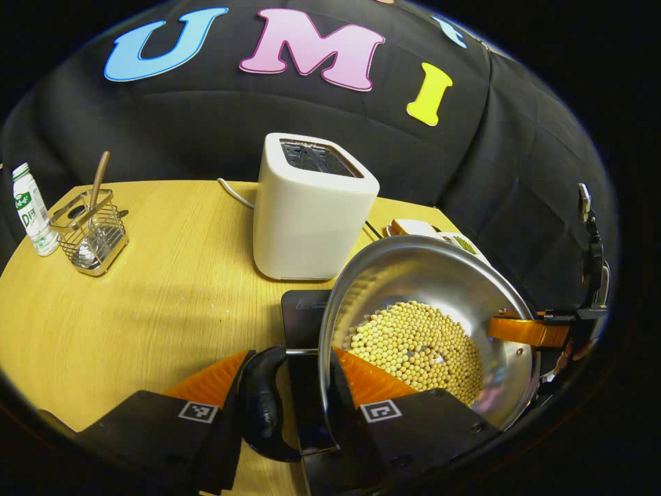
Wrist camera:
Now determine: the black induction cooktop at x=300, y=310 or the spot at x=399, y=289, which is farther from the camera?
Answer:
the spot at x=399, y=289
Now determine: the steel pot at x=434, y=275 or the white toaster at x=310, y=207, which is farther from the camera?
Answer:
the steel pot
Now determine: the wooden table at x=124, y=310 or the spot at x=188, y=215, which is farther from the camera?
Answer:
the spot at x=188, y=215
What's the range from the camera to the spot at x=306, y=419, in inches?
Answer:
approximately 4.7 in
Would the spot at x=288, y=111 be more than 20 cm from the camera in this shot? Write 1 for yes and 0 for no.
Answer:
1
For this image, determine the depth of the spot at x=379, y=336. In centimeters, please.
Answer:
approximately 19.8 cm
